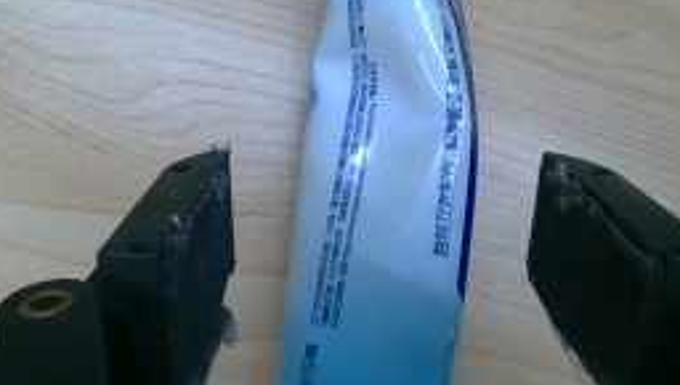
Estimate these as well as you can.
The point at (357, 33) has a depth from the camera of 14.4 centimetres.
The actual distance between the point at (575, 224) and the point at (654, 237) is close to 1.7 centimetres.
The depth at the point at (575, 224) is 8.9 centimetres.
In camera coordinates, the point at (216, 22) has a depth of 17.1 centimetres.
Looking at the point at (367, 311) and the point at (654, 237), what sits nearer the lens is the point at (654, 237).
